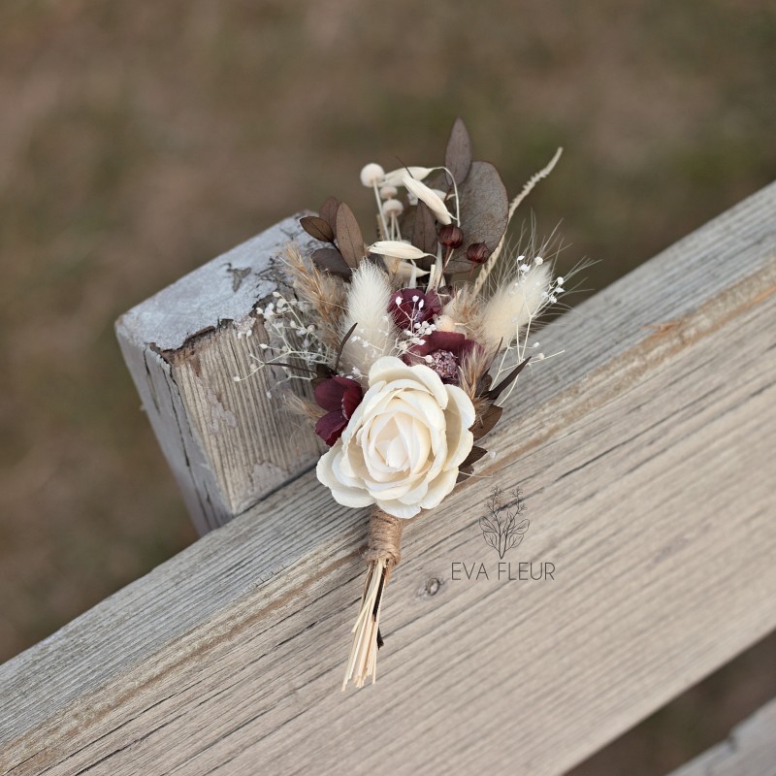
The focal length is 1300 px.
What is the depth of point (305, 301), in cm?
35.5
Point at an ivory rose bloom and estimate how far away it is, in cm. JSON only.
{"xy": [401, 441], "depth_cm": 33.0}
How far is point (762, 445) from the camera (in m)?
0.405
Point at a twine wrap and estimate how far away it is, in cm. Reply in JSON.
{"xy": [384, 538], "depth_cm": 33.9}
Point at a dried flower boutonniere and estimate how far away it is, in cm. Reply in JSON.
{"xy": [410, 344], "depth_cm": 34.0}
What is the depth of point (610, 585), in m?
0.398
